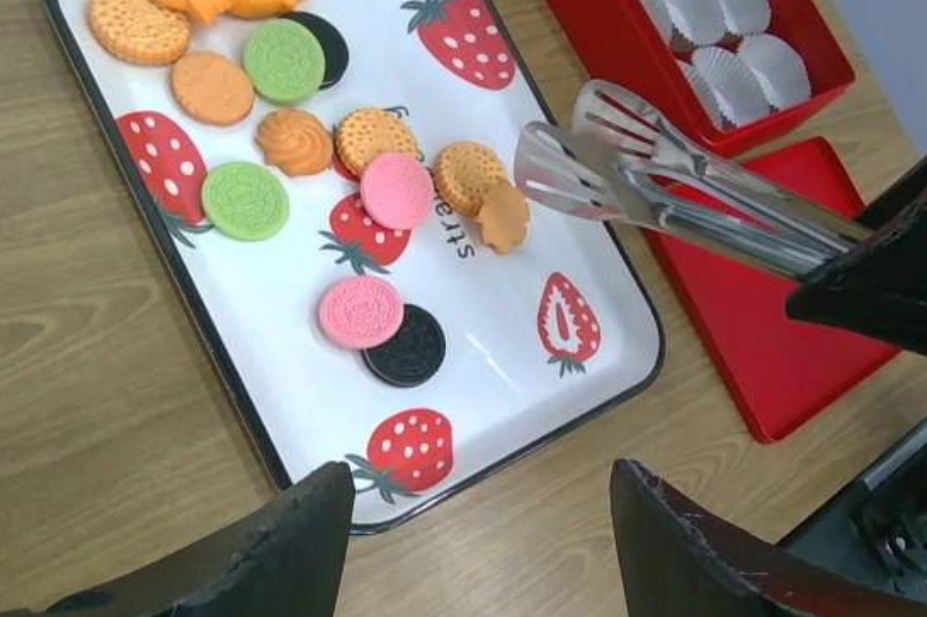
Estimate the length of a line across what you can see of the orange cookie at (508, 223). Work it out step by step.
Physical span ≈ 3.6 cm
Edges: (482, 197), (524, 239)
Span in the image = sqrt((524 - 482)^2 + (239 - 197)^2) = 59 px
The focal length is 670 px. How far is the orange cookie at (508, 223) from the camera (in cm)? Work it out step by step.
Depth = focal length * physical span / span in the image = 670 * 3.6 / 59 = 40.9 cm
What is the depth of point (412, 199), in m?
0.390
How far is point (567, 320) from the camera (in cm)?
42.7
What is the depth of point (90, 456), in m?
0.301
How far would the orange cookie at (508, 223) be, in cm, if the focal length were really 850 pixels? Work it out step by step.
Depth = focal length * physical span / span in the image = 850 * 3.6 / 59 = 51.9 cm
